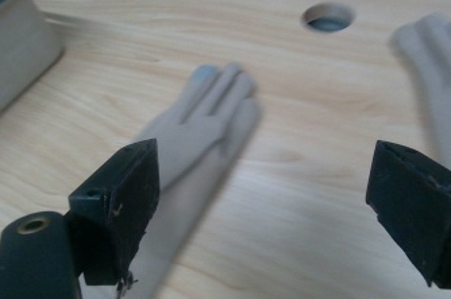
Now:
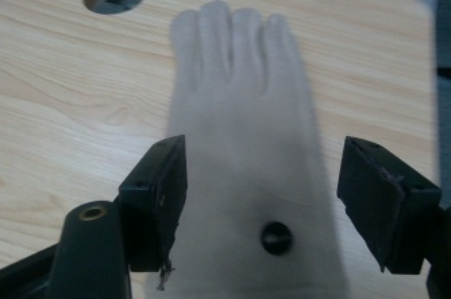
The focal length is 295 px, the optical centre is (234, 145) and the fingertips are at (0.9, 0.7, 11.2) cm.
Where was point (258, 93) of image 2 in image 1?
out of view
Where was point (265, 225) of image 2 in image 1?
out of view
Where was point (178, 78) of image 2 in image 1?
[425, 78]
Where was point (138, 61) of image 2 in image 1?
[373, 66]
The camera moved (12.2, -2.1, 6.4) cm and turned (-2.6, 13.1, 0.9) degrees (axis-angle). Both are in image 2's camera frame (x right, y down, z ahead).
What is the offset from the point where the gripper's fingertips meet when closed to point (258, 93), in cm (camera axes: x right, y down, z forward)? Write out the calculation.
Same point in image 1: out of view, so can't triangulate
Depth by eye ≈ 16.4 cm
Right of the camera = (x - centre x) × depth / focal length = (258 - 234) × 16.4 / 295 = 1.3 cm
Down from the camera = (y - centre y) × depth / focal length = (93 - 145) × 16.4 / 295 = -2.9 cm
Offset = (right, down, depth) - fingertips = (1.3, -2.9, 16.4) - (0.9, 0.7, 11.2) = (0.4, -3.6, 5.2) cm
Would the fingertips close on that exact spot? no
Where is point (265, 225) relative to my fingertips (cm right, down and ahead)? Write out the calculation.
Same point in image 1: out of view, so can't triangulate
Depth by eye ≈ 13.2 cm
Right of the camera = (x - centre x) × depth / focal length = (265 - 234) × 13.2 / 295 = 1.4 cm
Down from the camera = (y - centre y) × depth / focal length = (225 - 145) × 13.2 / 295 = 3.6 cm
Offset = (right, down, depth) - fingertips = (1.4, 3.6, 13.2) - (0.9, 0.7, 11.2) = (0.5, 2.9, 2.0) cm
Would the fingertips close on that exact spot? no
